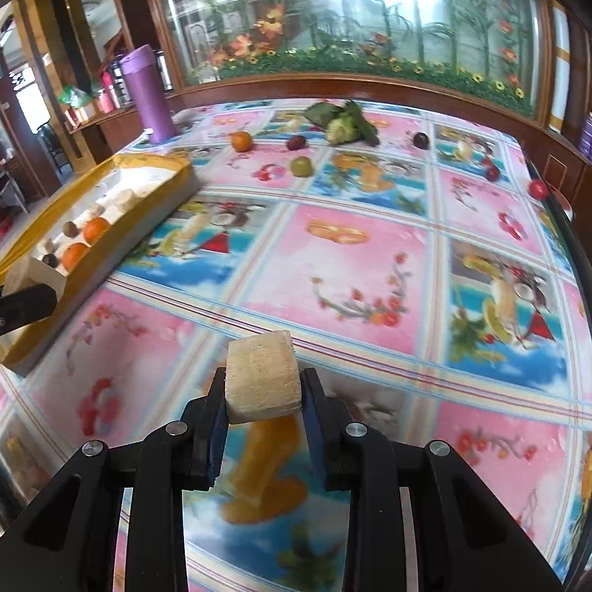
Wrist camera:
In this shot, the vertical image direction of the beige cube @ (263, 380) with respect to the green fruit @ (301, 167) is down.
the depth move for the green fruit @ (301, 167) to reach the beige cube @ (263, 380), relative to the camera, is closer
